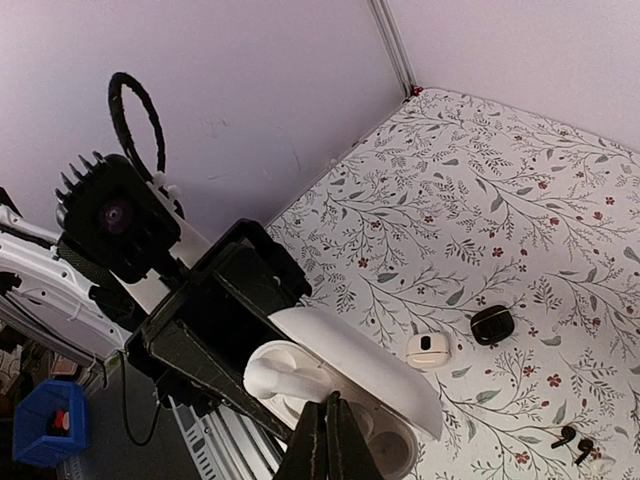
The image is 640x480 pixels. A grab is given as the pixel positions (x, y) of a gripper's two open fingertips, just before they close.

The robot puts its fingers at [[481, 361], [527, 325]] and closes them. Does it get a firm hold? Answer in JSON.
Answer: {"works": false, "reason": "slips"}

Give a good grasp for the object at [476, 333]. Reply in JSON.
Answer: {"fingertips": [[484, 306], [500, 350]]}

